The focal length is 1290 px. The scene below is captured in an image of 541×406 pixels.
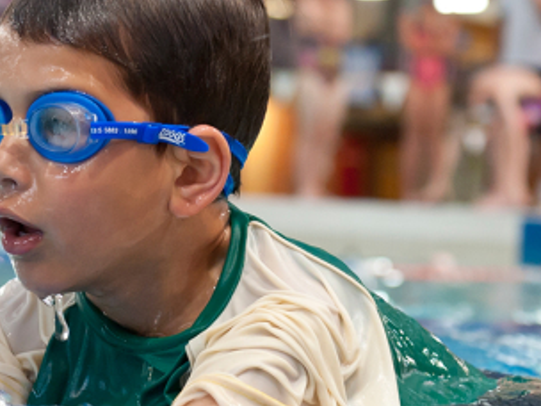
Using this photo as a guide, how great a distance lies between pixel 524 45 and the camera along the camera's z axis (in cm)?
835

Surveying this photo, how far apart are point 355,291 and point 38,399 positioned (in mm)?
451

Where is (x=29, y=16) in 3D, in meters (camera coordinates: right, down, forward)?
(-0.28, -0.21, 1.48)

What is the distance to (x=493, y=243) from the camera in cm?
764

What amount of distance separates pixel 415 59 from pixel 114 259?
26.8 ft

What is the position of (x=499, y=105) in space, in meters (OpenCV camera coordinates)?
(1.51, -0.64, 8.49)

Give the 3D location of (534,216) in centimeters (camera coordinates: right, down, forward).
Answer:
(156, 8, 758)

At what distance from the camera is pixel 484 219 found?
7729mm

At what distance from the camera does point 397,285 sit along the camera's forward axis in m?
5.10

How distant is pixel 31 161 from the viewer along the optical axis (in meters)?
1.46

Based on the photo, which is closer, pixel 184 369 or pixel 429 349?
pixel 184 369

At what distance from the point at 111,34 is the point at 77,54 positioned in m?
0.05

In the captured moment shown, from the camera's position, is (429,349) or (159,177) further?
(429,349)

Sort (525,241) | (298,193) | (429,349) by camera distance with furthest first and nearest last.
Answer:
(298,193) → (525,241) → (429,349)

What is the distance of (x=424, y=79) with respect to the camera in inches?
372

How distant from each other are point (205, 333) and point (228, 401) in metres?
0.15

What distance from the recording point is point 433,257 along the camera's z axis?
743 centimetres

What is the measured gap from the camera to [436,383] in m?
1.80

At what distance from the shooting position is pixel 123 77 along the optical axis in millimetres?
1478

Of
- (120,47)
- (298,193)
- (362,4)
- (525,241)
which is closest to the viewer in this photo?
(120,47)

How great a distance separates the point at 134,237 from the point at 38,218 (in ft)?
0.37

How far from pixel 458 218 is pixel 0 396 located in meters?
6.48

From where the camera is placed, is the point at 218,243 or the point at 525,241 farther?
the point at 525,241
